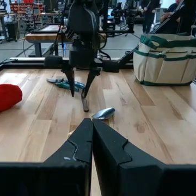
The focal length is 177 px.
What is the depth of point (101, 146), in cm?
8.0
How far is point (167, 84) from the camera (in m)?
0.576
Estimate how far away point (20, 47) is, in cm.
391.4
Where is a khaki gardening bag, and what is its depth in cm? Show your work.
Location: (168, 60)
Edges: (170, 84), (170, 34)
Span in pixels = 84 - 34 = 50 px
True span ~ 15.5 cm
Depth = focal length * true span / span in pixels = 177 * 15.5 / 50 = 54.9 cm
